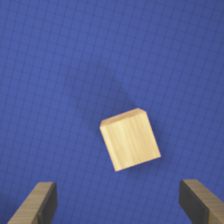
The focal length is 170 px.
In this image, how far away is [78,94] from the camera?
26.6cm

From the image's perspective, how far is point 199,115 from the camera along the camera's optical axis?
272 millimetres

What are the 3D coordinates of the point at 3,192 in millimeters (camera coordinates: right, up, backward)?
(-183, -135, -280)

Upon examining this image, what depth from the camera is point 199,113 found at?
27.2 cm

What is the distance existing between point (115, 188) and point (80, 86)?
17.5 centimetres

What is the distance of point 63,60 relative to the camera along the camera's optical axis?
0.260m

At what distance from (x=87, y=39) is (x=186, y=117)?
19.4 centimetres

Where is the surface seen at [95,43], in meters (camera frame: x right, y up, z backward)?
(-0.026, 0.104, -0.258)

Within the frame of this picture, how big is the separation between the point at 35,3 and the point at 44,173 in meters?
0.265

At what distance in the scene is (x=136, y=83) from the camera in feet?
0.870

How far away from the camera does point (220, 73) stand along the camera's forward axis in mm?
266

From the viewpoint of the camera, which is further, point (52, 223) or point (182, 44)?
point (52, 223)

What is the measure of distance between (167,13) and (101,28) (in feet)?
0.323

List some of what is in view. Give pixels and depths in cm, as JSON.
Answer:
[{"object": "cube", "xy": [129, 139], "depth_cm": 21.3}]

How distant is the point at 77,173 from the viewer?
27.9cm

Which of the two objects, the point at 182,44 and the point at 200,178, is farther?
the point at 200,178

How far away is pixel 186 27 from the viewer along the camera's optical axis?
25.8 cm
